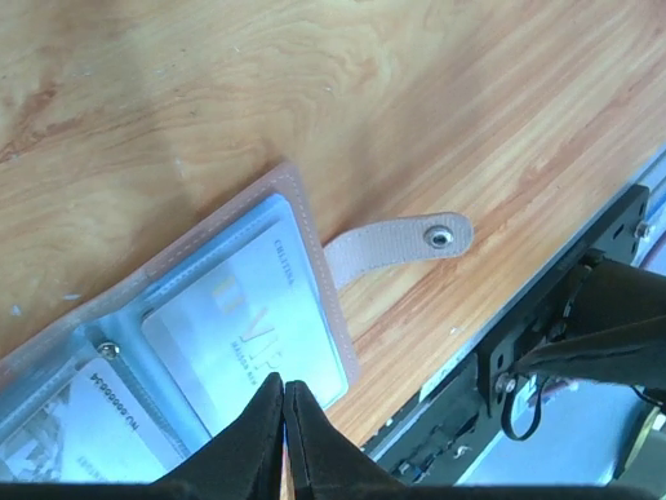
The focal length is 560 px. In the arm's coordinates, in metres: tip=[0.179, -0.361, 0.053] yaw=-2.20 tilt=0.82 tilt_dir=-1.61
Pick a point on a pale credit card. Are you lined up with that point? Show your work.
Pale credit card: at (236, 330)
Going straight down, the gripper lands at: (216, 341)
Gap right in the picture ≈ 0.007 m
Gap up in the picture ≈ 0.002 m
Picture right, in the arm's axes = (cos(yaw), sin(yaw)) = (cos(-2.20), sin(-2.20)) = (-0.589, -0.808)
Picture up, in the arm's axes = (-sin(yaw), cos(yaw)) = (0.808, -0.589)
Move = gap right · picture right + gap up · picture up = 0.007 · (-0.589, -0.808) + 0.002 · (0.808, -0.589) = (-0.003, -0.007) m
New position = tip + move = (0.179, -0.361) + (-0.003, -0.007) = (0.176, -0.368) m
Distance to move = √((-0.003)² + (-0.007)²) = 0.008 m
Lined up (within 0.02 m)? 0.008 < 0.02, so yes
